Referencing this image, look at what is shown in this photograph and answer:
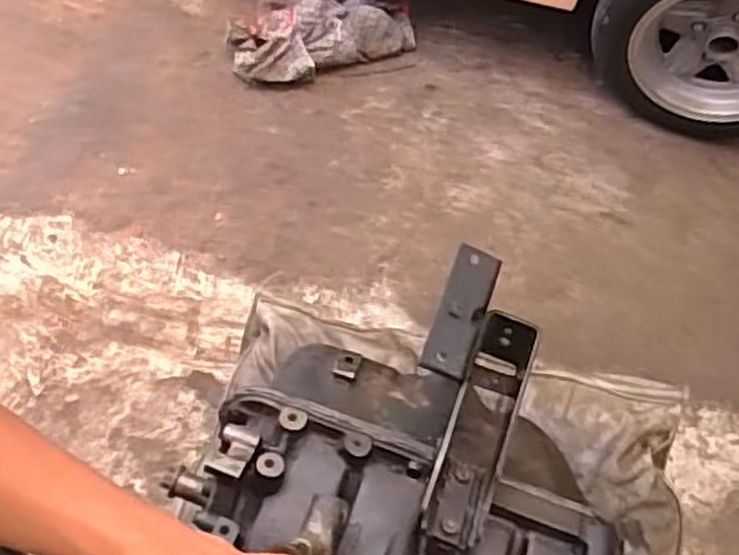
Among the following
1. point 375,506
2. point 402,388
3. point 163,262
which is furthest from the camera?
point 163,262

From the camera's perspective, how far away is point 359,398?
2.418ft

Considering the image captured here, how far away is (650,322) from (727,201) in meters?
0.349

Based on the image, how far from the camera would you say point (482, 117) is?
1.720m

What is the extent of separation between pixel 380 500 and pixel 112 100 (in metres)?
1.305

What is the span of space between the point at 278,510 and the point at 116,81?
1319mm

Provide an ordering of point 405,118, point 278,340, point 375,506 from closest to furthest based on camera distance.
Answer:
point 375,506, point 278,340, point 405,118

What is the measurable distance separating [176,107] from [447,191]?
2.022 ft

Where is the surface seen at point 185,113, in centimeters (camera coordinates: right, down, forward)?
(-40.3, -35.8, 166.7)

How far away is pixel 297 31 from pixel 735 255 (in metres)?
1.030

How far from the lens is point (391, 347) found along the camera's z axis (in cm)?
87.6

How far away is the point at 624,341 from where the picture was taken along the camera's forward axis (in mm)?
1509

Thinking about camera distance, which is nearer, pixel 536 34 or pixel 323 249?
pixel 323 249

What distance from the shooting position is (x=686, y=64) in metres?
1.620

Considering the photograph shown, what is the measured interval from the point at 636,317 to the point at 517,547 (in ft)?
3.158

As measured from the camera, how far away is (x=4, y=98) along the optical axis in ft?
5.414

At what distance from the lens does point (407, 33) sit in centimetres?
180.6

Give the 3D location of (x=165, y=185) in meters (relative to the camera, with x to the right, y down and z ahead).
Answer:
(-0.423, -0.191, 1.594)

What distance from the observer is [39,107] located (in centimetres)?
164.7

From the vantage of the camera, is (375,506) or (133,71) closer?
(375,506)

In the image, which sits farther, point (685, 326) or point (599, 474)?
point (685, 326)

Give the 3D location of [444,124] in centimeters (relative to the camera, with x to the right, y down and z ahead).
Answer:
(16.2, -33.6, 169.3)

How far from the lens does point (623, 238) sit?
158.8 cm
